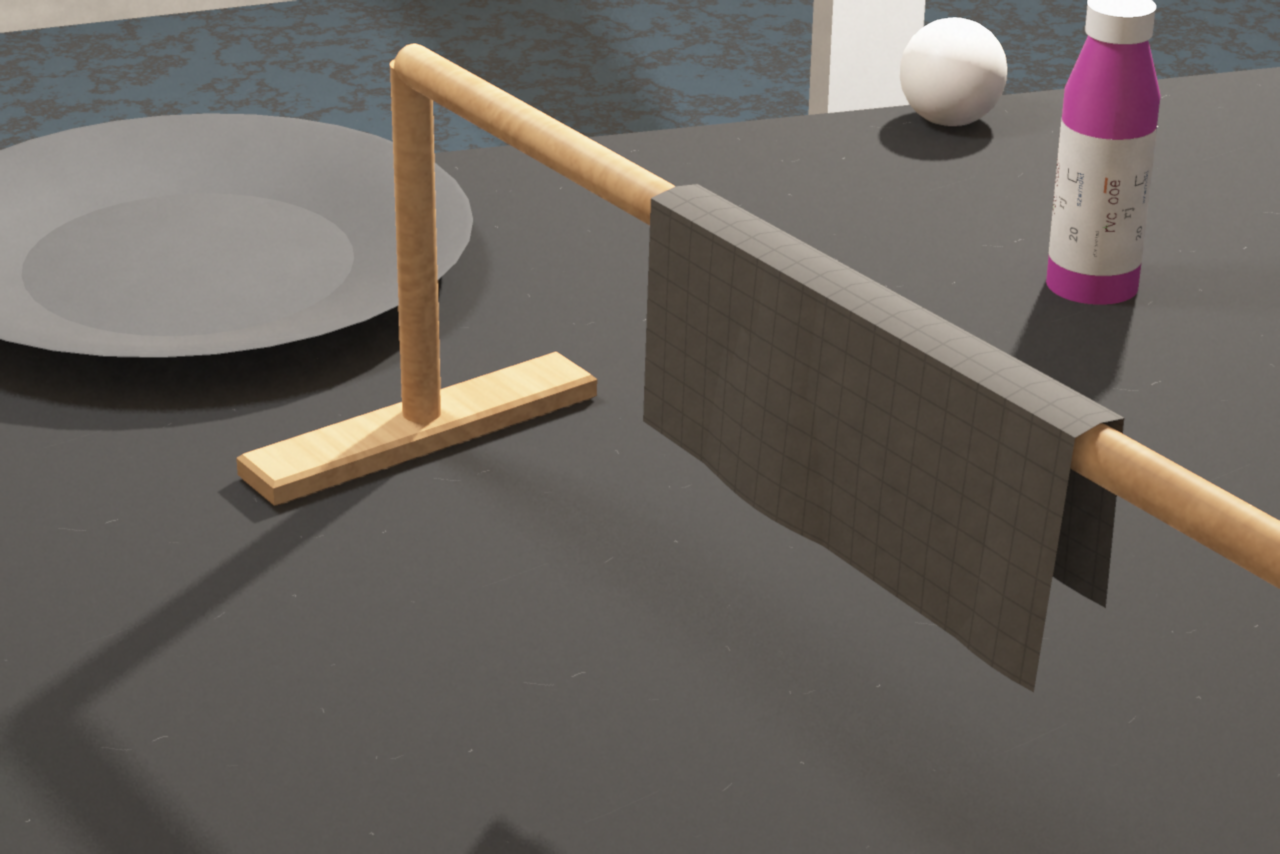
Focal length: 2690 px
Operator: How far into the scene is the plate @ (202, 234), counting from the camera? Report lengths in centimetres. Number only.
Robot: 130
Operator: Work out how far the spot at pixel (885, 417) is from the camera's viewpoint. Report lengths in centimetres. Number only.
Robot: 85
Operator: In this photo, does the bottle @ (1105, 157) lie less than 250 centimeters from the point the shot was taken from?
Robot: yes
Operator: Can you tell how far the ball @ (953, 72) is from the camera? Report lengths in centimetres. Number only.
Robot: 140
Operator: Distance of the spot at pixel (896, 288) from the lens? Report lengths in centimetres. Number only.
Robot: 126
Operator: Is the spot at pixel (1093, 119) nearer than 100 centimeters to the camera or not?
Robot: no
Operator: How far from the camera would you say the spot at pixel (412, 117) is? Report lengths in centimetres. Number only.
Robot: 105
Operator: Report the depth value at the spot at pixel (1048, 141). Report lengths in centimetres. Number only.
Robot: 142
